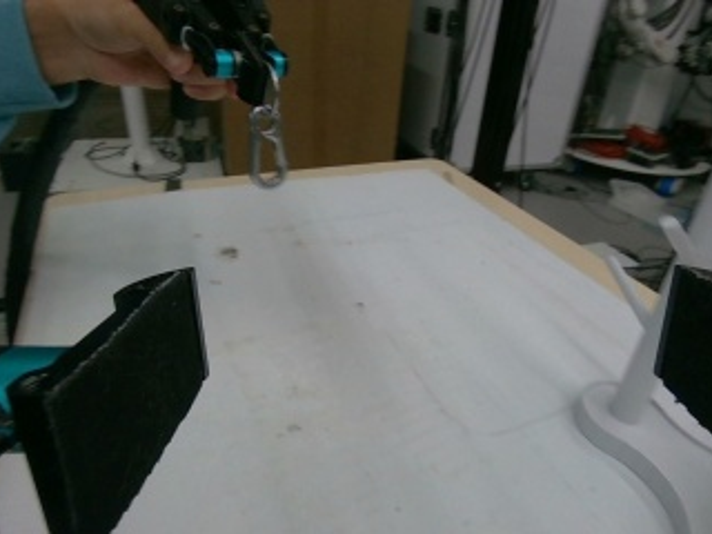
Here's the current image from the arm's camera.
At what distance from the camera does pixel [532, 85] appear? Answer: Approx. 252.0 cm.
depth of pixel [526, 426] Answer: Approx. 32.3 cm.
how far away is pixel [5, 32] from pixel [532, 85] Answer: Approx. 261.0 cm.
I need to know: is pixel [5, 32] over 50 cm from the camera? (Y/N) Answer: N.
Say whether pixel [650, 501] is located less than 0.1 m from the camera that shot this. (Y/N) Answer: N.
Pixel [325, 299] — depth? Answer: Approx. 44.1 cm.
